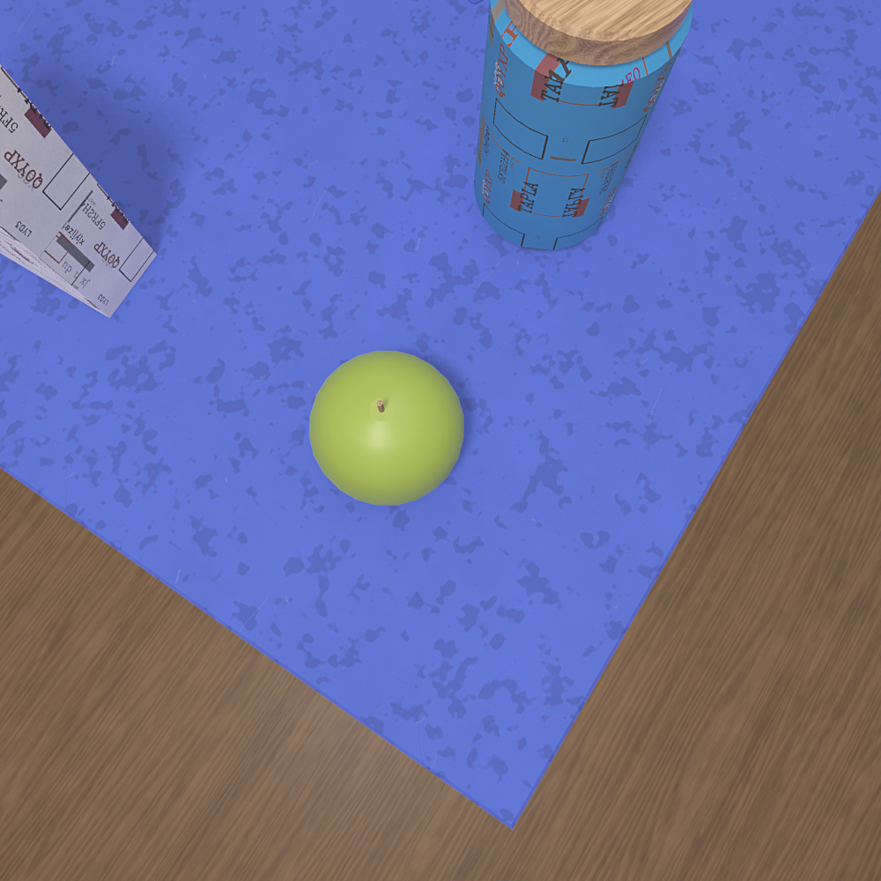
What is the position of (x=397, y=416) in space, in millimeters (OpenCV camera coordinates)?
(-18, -10, 291)

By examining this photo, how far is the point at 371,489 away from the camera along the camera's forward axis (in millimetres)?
300

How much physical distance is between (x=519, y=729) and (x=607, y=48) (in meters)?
0.28

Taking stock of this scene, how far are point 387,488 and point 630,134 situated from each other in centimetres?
17.9

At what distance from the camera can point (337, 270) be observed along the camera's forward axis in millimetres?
375

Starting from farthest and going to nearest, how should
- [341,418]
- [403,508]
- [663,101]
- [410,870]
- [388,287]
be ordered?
[410,870]
[663,101]
[388,287]
[403,508]
[341,418]

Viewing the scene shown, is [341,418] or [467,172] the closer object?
[341,418]

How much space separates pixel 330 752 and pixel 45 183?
1.07m

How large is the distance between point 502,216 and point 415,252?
0.05 m

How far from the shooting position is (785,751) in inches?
45.58

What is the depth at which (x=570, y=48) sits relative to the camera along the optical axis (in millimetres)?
241

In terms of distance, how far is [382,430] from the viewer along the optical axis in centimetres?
29.0

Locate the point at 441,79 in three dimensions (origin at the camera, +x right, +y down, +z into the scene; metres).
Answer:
(0.001, -0.206, 0.401)

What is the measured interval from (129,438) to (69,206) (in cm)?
11.3

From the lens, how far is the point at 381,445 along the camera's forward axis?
0.29 meters

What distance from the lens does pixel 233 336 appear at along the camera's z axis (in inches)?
14.44

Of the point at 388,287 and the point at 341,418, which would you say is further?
the point at 388,287

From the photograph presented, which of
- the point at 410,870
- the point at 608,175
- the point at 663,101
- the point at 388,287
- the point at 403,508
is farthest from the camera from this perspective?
the point at 410,870

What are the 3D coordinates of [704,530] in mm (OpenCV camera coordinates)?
(465, 159, 1236)

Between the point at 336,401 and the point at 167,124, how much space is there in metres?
0.22

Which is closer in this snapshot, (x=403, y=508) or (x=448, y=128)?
(x=403, y=508)

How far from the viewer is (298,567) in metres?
0.34

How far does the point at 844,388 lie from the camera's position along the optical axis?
129.4cm
